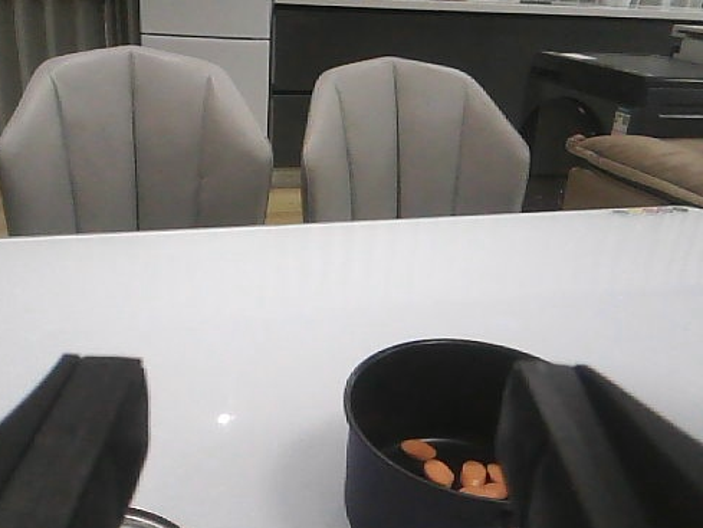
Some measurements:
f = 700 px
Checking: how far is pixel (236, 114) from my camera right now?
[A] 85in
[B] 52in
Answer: B
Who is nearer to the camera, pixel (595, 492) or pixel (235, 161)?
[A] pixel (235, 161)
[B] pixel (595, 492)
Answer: B
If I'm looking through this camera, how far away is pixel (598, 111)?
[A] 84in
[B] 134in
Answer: A
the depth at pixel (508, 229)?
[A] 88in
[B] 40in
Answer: B
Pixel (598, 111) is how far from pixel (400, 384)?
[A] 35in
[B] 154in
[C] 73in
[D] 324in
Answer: C
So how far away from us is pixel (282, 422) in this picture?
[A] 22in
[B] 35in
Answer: A
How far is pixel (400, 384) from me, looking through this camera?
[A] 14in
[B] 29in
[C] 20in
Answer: C
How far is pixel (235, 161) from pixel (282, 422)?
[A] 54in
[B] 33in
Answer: B
